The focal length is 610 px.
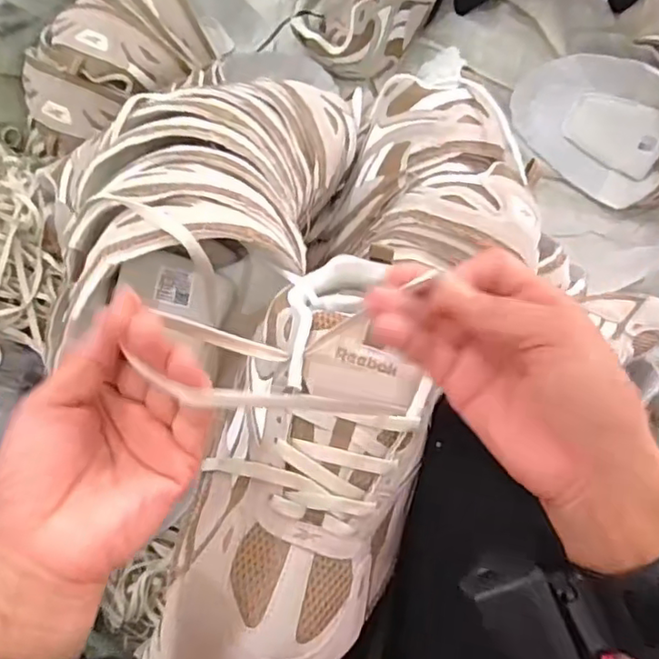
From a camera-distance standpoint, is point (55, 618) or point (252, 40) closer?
point (55, 618)

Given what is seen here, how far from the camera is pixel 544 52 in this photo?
946mm

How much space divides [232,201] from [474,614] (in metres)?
0.307

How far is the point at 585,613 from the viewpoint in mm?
248

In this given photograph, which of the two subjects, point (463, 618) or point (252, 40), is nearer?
point (463, 618)

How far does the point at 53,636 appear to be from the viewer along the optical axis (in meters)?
0.232

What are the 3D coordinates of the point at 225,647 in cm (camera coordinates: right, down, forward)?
(-5.0, 15.3, 29.6)

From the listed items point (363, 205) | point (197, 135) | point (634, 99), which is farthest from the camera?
point (634, 99)

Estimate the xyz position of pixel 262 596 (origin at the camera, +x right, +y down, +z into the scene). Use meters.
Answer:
(-0.033, 0.132, 0.303)

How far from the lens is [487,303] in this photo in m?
0.262

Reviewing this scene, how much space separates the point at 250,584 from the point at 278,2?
1.036 meters

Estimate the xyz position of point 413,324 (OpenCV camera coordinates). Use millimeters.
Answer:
(37, -2, 273)

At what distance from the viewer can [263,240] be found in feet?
1.249

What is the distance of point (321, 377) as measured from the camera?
332 millimetres

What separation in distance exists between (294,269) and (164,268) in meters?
0.100

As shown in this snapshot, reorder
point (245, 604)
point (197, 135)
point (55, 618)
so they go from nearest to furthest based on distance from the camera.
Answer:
point (55, 618), point (245, 604), point (197, 135)

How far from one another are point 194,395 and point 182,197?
17.3cm

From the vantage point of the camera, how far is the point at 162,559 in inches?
14.69

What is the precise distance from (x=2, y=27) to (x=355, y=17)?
1.624 ft

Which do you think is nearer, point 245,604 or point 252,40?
point 245,604

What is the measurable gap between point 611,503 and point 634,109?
80.6 cm

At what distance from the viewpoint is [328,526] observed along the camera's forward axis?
320 millimetres

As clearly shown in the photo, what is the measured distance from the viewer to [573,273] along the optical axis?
2.075 feet
